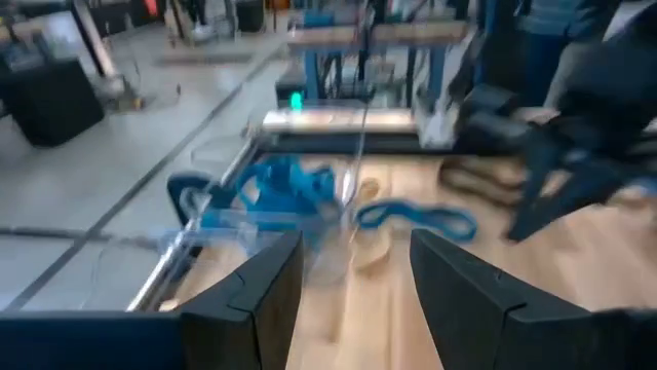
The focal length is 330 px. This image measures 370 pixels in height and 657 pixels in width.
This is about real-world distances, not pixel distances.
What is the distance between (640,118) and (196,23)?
5875 mm

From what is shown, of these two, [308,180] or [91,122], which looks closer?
[308,180]

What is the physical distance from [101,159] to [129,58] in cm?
250.7

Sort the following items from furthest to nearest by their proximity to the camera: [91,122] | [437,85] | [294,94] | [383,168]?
[91,122] → [294,94] → [437,85] → [383,168]

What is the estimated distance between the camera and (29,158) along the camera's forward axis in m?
2.58

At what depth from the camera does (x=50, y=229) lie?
1843 mm

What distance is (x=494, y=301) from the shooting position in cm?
6.2

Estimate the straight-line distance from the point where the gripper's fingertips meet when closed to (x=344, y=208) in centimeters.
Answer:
32.9

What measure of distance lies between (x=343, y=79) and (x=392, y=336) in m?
2.78

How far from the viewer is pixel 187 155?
2.46m

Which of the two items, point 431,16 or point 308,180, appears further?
point 431,16

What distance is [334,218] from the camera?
42.2 centimetres

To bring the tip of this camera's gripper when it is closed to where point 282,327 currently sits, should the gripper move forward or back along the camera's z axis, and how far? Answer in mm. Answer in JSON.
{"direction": "back", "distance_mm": 32}

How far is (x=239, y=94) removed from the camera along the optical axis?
11.523 ft

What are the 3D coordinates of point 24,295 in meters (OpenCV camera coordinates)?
(-1.364, 0.479, 1.465)

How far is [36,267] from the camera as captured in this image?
1.60 m

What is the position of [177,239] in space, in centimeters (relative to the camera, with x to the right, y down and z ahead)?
(-18.7, 6.4, 40.3)

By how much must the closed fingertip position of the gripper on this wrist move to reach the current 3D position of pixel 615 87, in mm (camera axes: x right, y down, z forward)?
(164, -80, 91)

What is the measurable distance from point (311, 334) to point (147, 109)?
11.894ft

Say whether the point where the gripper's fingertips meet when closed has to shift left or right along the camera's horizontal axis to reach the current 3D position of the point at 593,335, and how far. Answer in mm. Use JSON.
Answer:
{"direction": "right", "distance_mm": 24}

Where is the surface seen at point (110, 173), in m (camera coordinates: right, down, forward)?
(-1.557, -0.103, 2.331)

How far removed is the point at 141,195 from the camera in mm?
2064

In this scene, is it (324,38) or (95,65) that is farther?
(95,65)

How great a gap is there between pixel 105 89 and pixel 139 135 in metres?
1.19

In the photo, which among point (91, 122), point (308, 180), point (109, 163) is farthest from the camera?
point (91, 122)

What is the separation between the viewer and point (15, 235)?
182.0 cm

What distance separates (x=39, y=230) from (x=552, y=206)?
2.41 meters
